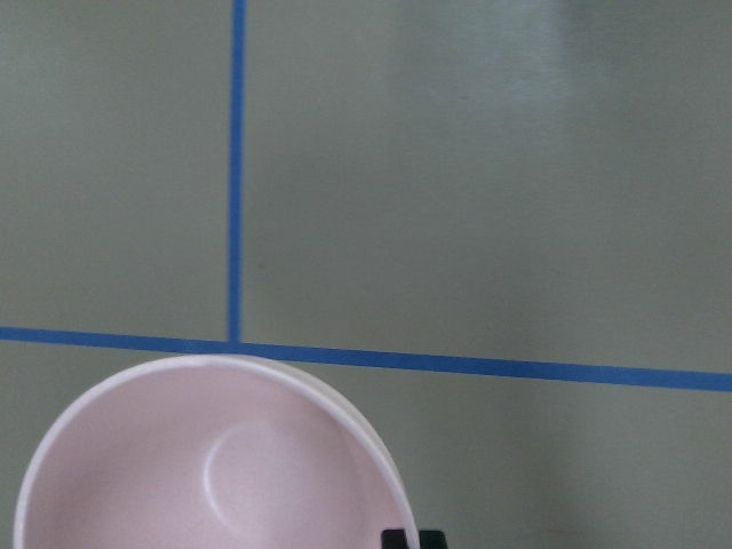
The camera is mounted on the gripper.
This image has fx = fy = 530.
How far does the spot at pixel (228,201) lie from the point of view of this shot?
around 356 millimetres
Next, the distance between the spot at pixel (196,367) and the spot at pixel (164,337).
around 202 millimetres
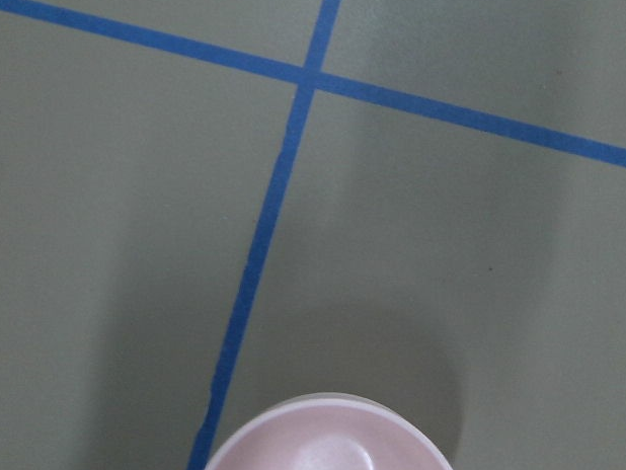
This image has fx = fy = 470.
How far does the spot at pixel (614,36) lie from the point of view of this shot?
around 268 millimetres
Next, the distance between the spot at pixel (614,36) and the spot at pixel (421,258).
around 171 millimetres
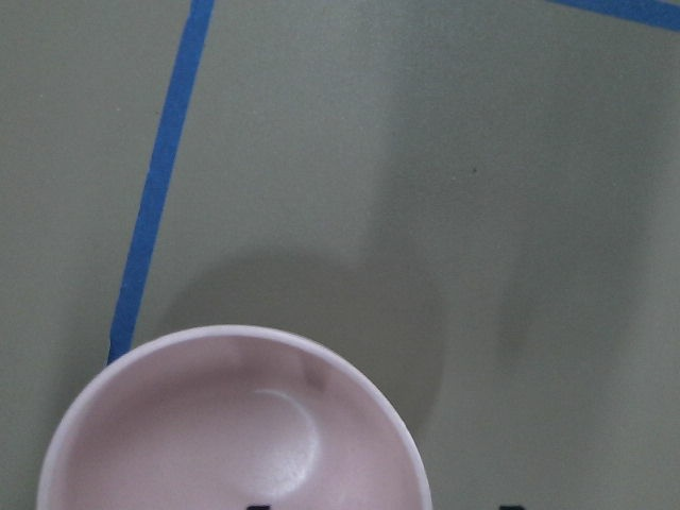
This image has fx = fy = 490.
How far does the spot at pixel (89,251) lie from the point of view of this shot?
around 207 millimetres
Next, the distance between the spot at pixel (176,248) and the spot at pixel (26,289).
around 67 millimetres
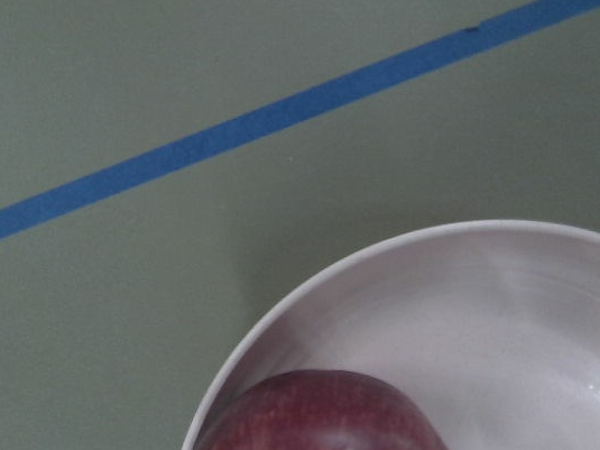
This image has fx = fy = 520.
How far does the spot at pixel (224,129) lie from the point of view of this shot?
around 184 millimetres
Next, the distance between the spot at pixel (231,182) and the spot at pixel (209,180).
around 8 millimetres
